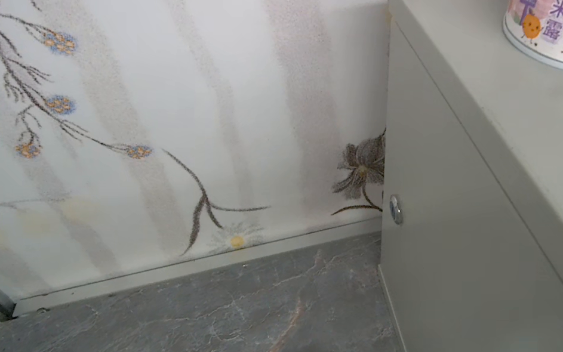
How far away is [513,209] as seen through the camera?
5.91 inches

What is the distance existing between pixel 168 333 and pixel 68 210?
0.178 meters

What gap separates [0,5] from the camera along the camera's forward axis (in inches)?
14.01

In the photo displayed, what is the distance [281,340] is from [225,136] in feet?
0.751

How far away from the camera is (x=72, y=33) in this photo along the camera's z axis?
1.236 feet

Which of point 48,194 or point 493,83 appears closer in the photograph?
point 493,83

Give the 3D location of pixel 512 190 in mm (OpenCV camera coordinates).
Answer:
(93, 5, 148)

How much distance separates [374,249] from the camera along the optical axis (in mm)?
531

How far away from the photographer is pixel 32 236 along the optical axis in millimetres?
530

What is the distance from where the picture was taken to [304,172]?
52.3 centimetres

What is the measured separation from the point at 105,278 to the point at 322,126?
0.362 metres

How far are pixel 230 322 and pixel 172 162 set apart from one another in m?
0.191

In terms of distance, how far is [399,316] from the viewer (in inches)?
16.99

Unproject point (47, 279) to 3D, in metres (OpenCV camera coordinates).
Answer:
(-0.300, 0.125, 0.585)

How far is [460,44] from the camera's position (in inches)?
7.68

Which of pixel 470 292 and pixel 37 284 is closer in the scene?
pixel 470 292

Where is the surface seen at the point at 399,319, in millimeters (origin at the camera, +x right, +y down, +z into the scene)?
(135, 151, 444)

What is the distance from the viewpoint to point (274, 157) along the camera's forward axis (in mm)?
502

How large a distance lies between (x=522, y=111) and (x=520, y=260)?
5.8 cm

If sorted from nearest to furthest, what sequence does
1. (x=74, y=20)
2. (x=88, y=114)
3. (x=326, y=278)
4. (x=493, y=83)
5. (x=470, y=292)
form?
(x=493, y=83)
(x=470, y=292)
(x=74, y=20)
(x=88, y=114)
(x=326, y=278)

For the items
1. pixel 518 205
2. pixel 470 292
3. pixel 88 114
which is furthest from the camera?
pixel 88 114

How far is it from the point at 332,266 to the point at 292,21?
292 millimetres
